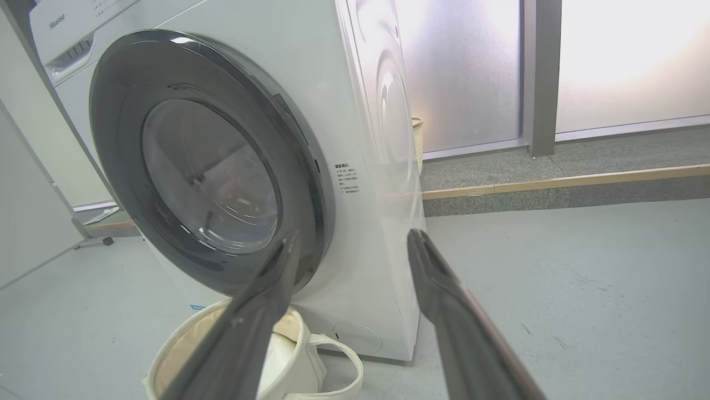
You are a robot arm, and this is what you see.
Input: does the spot at (84,203) sit further than 110 cm away from the lens
Answer yes or no.
Output: yes
Input: Work out how far the door @ (116,139) is from the camera's viewpoint. (Unit: cm)
Output: roughly 47 cm
Input: If you stretched a string from the grey post @ (538,78) straight to the door @ (116,139), how long would it be in cm?
Output: roughly 120 cm
Input: which is deeper the spot at (375,83) or the grey post @ (538,78)
Output: the grey post @ (538,78)
Input: Work out how far the spot at (633,39) is from the spot at (61,170). (Unit: cm)
Output: roughly 311 cm
Input: Is the spot at (633,39) nearer the camera than the spot at (49,222) is? Answer yes or no.
Output: yes
